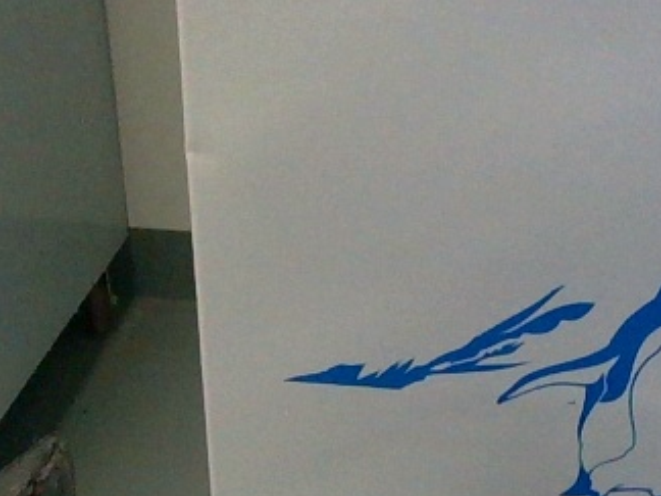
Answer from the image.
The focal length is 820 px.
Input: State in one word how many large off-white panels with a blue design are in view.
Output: One
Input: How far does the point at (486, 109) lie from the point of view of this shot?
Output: approximately 27.1 cm
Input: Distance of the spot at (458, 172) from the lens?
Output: approximately 28.3 cm
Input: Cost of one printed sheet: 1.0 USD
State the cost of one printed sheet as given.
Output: 1.0 USD
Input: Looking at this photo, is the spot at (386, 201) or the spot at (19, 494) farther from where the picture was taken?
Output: the spot at (386, 201)
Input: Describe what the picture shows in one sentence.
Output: A large pale panel with a blue graphic printed on its lower right stands in a room, with a grey surface and a greenish floor visible to its left.
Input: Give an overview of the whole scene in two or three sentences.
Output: A flat, off-white panel fills most of the view, with part of a stylised blue design near its lower right corner. To the left are a grey-green flat surface, a strip of pale wall with a dark band along its base, and a greenish floor. The lighting is dim and the image looks slightly grainy.
